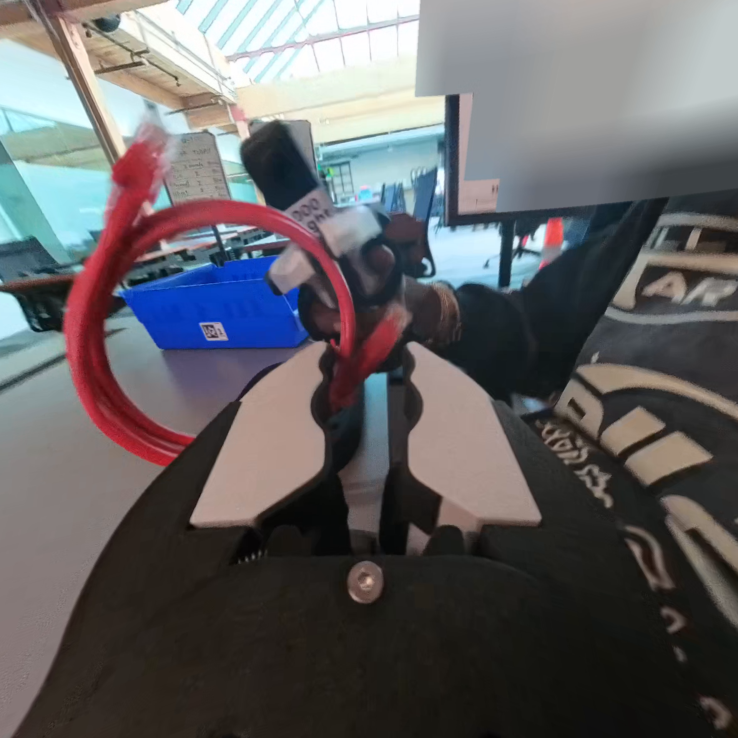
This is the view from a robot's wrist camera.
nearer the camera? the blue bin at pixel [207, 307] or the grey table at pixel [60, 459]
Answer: the grey table
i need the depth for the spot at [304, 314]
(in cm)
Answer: approx. 18.2 centimetres
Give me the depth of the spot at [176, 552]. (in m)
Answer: approx. 0.057 metres
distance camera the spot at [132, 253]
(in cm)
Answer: approx. 10.7 centimetres
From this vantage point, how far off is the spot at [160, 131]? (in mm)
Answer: approx. 103 millimetres
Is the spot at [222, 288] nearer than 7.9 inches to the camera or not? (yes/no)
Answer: no
